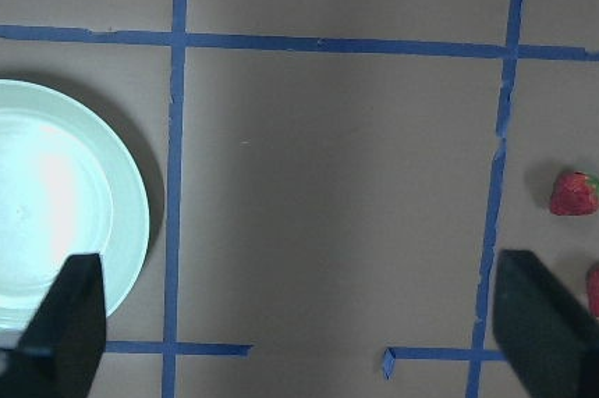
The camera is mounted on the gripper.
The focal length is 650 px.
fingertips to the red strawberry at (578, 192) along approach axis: 0.293 m.
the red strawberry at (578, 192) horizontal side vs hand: Right.
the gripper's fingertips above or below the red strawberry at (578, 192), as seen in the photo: Below.
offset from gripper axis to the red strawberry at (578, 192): Right by 0.213 m, then down by 0.078 m.
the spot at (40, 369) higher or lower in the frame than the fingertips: Lower.
